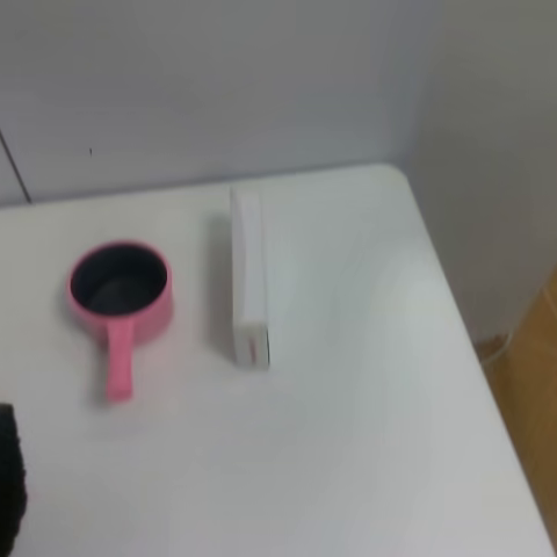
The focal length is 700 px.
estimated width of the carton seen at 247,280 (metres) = 0.03
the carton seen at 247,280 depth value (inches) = 23
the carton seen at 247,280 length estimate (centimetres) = 16
